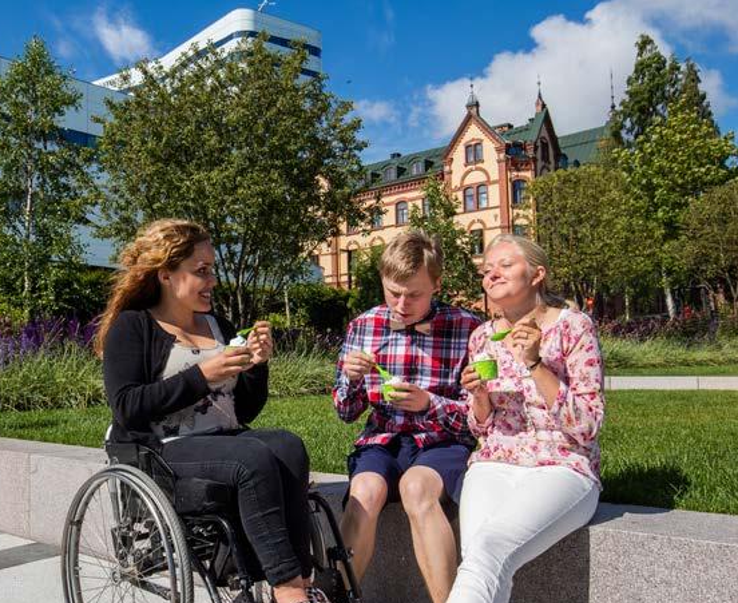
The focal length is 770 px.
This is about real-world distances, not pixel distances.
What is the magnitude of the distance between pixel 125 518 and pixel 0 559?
2.29m

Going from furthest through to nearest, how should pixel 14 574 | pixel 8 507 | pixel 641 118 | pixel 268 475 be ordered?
1. pixel 641 118
2. pixel 8 507
3. pixel 14 574
4. pixel 268 475

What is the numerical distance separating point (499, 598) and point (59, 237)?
18.2 meters

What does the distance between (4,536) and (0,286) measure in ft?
46.5

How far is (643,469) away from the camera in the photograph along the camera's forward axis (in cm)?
387

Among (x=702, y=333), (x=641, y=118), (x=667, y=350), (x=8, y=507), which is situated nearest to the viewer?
(x=8, y=507)

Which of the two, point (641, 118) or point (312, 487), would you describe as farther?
point (641, 118)

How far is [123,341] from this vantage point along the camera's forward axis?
2.88 meters

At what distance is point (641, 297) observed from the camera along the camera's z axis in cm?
4567

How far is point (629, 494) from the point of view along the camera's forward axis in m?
3.34

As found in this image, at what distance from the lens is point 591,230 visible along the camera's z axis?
2706cm

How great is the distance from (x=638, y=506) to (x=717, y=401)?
19.4ft

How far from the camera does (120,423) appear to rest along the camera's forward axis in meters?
2.77

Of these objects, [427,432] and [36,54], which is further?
[36,54]

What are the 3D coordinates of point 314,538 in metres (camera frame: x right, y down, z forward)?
(-0.19, 0.85, 2.68)

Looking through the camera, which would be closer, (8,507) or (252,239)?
(8,507)

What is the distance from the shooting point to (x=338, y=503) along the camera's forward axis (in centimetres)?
337

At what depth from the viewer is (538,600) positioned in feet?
8.99

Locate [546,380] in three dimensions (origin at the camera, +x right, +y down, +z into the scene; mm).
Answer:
(642, 288, 2776)

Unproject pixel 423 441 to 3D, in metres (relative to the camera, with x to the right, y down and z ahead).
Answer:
(0.22, 0.57, 3.10)

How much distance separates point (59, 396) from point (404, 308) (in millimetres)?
7375

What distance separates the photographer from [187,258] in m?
3.09

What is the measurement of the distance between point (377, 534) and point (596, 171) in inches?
1055
